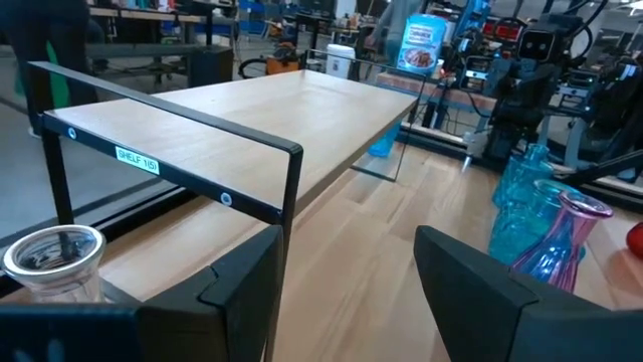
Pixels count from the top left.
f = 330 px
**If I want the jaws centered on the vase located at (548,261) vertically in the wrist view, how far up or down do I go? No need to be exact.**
down by 89 millimeters

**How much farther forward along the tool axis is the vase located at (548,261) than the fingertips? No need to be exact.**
around 121 millimeters

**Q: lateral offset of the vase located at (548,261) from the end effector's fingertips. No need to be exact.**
right by 166 millimeters

